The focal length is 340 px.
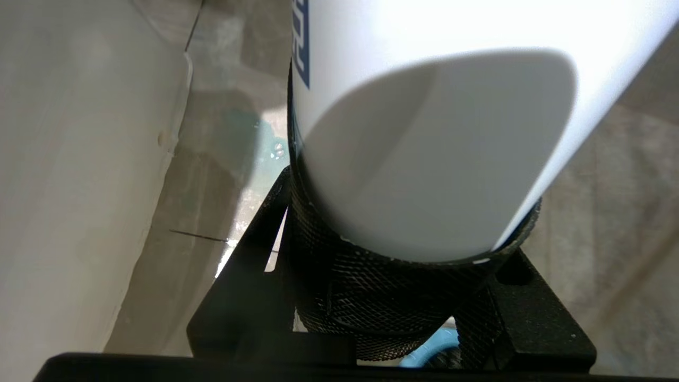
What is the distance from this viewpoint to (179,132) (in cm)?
42.5

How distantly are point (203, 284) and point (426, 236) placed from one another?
1.256ft

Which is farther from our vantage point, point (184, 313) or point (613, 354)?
point (613, 354)

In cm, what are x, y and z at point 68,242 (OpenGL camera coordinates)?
(-22.4, -4.2, -27.7)

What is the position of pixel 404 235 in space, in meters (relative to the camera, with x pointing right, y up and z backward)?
(0.012, -0.008, -0.062)

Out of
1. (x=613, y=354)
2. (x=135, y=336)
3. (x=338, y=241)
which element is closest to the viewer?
(x=338, y=241)

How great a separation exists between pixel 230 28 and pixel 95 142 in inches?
10.68

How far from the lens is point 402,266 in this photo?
65 mm

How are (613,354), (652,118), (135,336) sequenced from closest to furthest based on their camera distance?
1. (135,336)
2. (613,354)
3. (652,118)

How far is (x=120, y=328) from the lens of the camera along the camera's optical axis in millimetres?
359

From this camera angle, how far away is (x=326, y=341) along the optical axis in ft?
0.206

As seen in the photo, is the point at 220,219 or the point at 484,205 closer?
the point at 484,205

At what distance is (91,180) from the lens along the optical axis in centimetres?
29.2

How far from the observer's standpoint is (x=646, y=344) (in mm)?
484

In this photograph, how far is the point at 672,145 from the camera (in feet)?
2.027

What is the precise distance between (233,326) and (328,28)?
0.056 metres

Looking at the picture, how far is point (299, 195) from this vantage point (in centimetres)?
7.3

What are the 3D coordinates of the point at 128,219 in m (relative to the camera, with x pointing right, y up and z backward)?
(-0.220, -0.029, -0.349)

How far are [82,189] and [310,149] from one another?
1.001 ft

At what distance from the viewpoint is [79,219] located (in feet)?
0.936

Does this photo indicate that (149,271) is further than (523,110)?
Yes

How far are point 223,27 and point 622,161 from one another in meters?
0.680

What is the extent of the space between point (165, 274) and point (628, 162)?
736 mm
